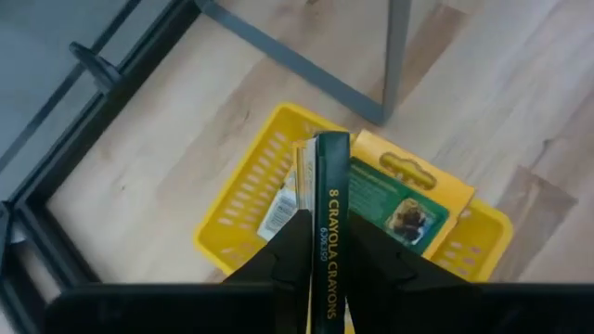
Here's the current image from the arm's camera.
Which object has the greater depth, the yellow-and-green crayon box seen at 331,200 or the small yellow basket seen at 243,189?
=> the small yellow basket
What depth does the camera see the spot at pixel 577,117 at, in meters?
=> roughly 0.205 meters
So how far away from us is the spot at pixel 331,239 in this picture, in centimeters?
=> roughly 8.4 centimeters
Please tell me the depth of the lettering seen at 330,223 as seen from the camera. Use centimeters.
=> roughly 8.4 centimeters
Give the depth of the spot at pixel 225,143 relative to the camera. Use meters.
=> roughly 0.269 meters
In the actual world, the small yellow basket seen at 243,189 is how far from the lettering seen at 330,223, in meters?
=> roughly 0.132 meters
